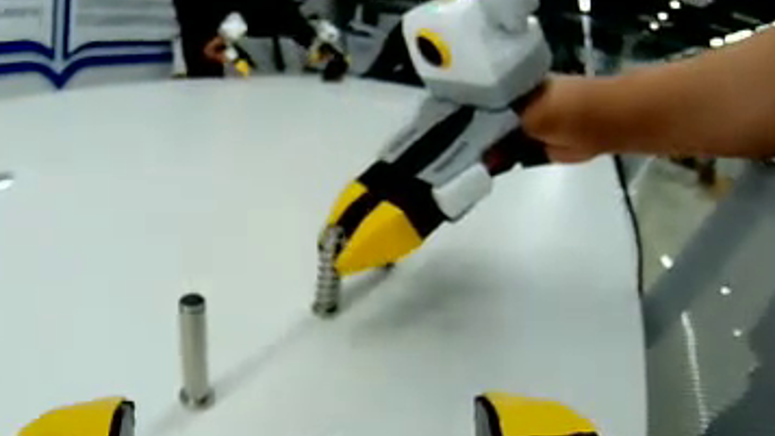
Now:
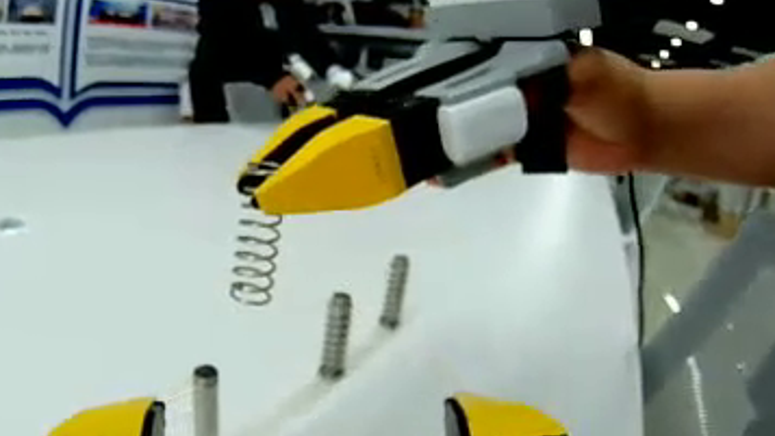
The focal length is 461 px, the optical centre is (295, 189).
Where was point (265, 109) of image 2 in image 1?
[260, 62]
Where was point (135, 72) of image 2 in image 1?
[128, 31]
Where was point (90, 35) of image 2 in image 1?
out of view
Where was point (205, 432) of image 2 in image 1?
[193, 367]
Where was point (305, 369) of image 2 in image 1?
[298, 304]
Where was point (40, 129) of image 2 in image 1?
[32, 90]
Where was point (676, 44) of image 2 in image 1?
[675, 6]
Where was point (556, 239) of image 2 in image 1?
[554, 188]
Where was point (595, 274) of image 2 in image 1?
[594, 223]
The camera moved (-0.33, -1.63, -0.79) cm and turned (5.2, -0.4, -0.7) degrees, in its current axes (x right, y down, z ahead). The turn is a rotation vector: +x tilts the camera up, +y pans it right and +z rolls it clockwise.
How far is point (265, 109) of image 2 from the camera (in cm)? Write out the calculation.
Match in image 1: (260, 62)
Lens distortion: small
Without the rotation = (260, 62) rotated by (-5.2, 0.4, 0.7) degrees = (265, 106)
Shift in y = 106 - 109 = -3 px, too small to triangulate
Depth ≈ 158.2 cm
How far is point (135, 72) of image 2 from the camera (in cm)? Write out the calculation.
Match in image 1: (128, 31)
Lens distortion: too large to triangulate
Depth ≈ 252.1 cm
